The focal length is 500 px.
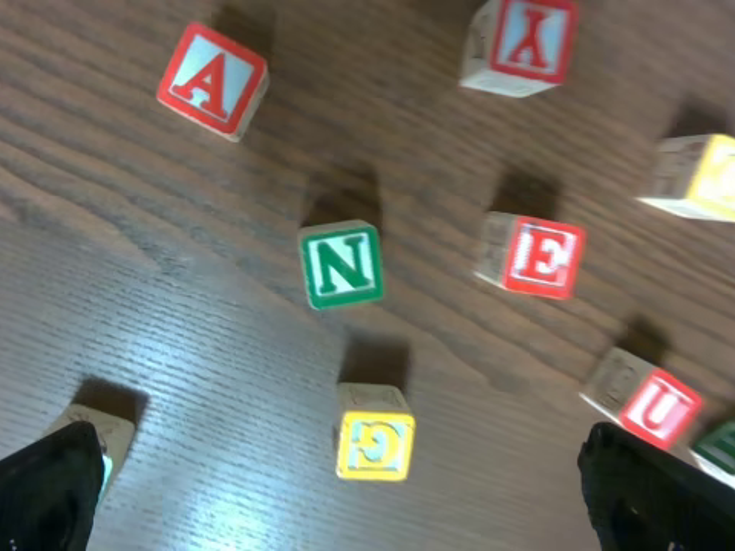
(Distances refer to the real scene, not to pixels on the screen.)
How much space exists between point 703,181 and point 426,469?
0.579 feet

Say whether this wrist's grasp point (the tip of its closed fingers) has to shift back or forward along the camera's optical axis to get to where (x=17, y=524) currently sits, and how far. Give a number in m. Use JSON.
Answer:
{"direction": "back", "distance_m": 0.023}

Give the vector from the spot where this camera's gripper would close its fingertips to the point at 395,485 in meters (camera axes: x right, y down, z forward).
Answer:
(0.020, 0.070, 0.152)

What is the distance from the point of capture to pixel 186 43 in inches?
6.57

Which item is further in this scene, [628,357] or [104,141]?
[628,357]

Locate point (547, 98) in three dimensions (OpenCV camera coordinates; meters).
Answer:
(0.079, -0.078, 0.223)

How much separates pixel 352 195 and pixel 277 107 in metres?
0.05

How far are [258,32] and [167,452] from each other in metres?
0.19

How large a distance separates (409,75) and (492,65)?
3.9 cm

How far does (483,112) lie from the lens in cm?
22.0

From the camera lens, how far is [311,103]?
20.7 centimetres

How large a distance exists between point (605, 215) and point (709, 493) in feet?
0.62

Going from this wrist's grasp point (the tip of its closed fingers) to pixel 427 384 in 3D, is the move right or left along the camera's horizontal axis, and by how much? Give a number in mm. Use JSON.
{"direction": "right", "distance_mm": 35}

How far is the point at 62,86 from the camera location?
18.9 cm

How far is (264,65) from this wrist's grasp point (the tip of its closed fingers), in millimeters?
136

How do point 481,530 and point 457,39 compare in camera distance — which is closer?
point 457,39

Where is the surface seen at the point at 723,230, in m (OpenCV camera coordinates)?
(0.172, -0.022, 0.249)

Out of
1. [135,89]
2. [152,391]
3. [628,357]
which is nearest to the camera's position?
[135,89]

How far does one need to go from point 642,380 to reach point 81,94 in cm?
26.6

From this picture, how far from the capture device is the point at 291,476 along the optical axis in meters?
0.24

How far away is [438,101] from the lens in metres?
0.22

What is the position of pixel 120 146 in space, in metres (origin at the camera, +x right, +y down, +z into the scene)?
(-0.101, -0.053, 0.197)

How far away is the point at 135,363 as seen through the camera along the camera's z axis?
21.4 centimetres

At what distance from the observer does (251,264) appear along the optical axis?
0.705 feet

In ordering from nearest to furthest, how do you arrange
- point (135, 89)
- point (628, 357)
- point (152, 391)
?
point (135, 89) → point (152, 391) → point (628, 357)

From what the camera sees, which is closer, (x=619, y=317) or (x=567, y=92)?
(x=567, y=92)

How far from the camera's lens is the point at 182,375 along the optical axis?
8.62 inches
